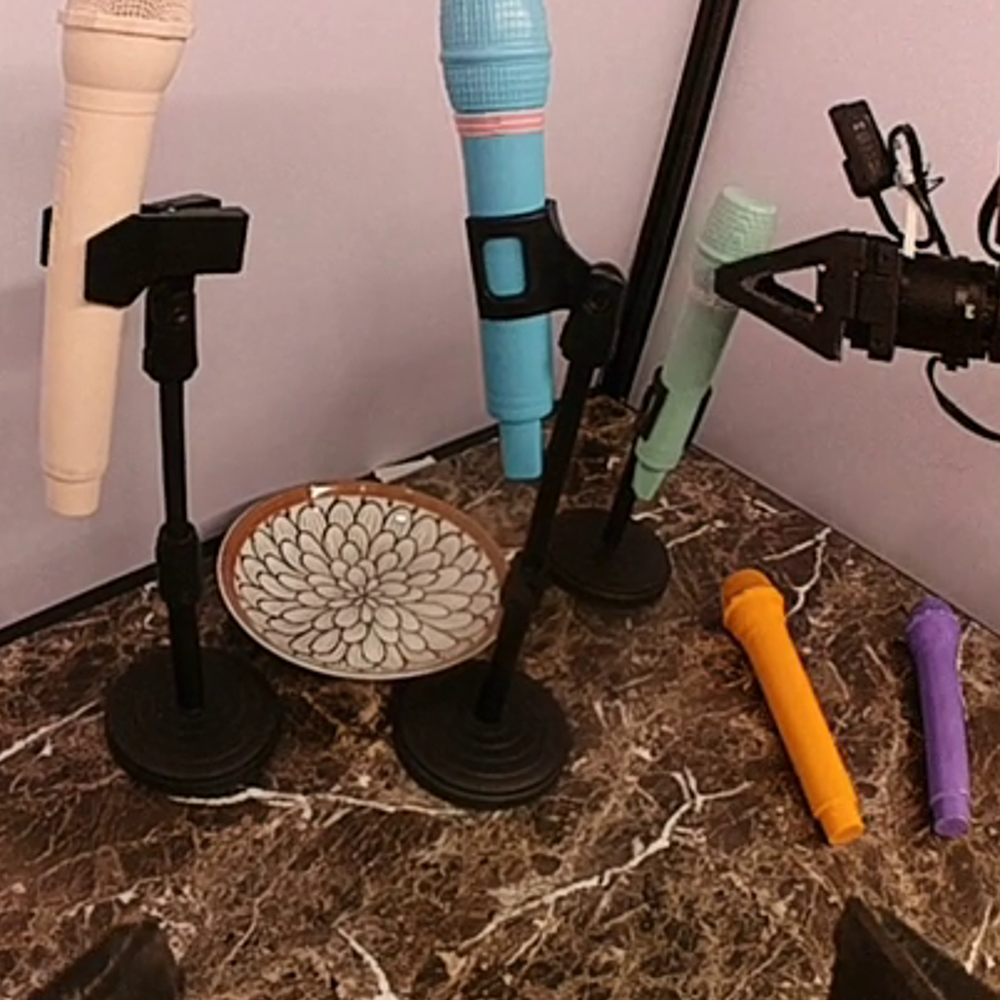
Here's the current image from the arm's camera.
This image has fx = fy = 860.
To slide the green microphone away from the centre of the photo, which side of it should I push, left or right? Left.
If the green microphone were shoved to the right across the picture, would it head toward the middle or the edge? The edge.
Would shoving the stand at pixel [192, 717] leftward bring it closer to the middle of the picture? No.
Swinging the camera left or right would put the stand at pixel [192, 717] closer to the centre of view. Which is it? Left.
